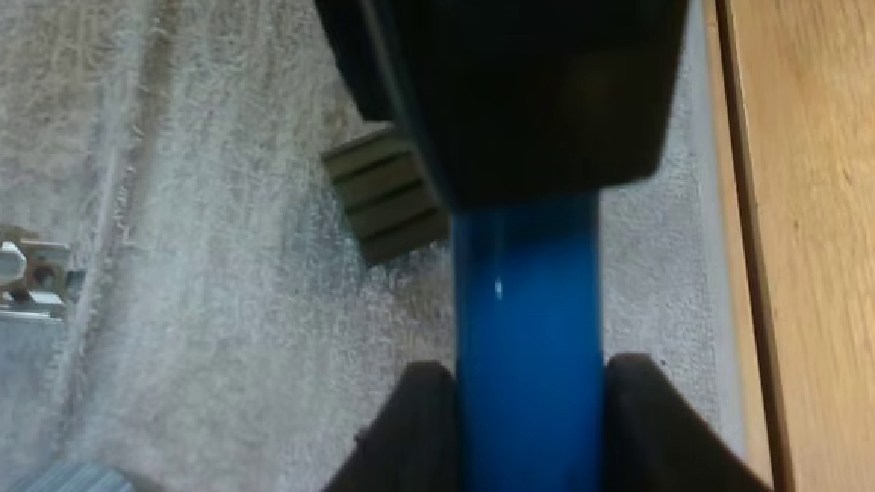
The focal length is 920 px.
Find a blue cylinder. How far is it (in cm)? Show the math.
Position in the image: (526, 261)
Edges: (457, 347), (599, 342)
Size in the image = sqrt((599 - 457)^2 + (347 - 342)^2) = 142 px
Real size: about 1.4 cm
Distance from the camera = focal length * real size / size in the image = 920 * 1.4 / 142 = 9.1 cm
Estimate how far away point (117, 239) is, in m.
0.31
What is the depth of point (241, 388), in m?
0.29
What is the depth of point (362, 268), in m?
0.30
